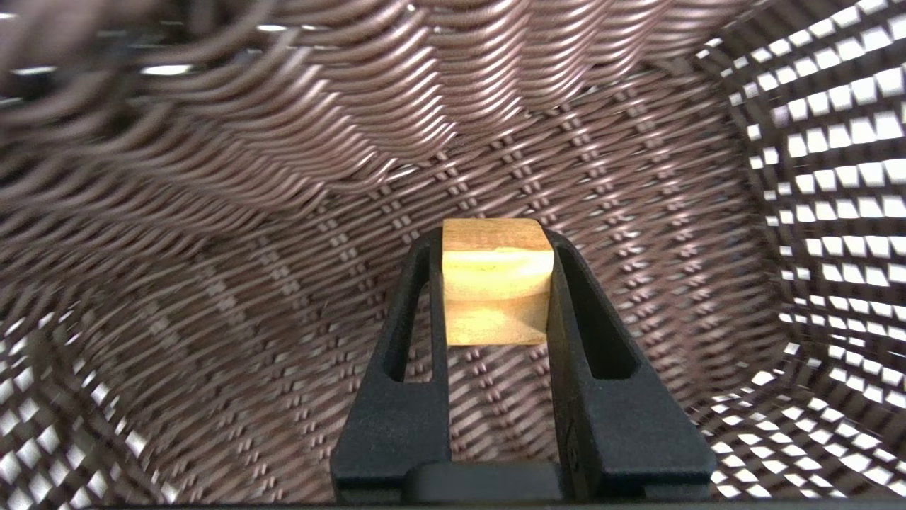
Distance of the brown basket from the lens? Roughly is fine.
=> 10 centimeters
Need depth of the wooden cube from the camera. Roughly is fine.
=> 10 centimeters
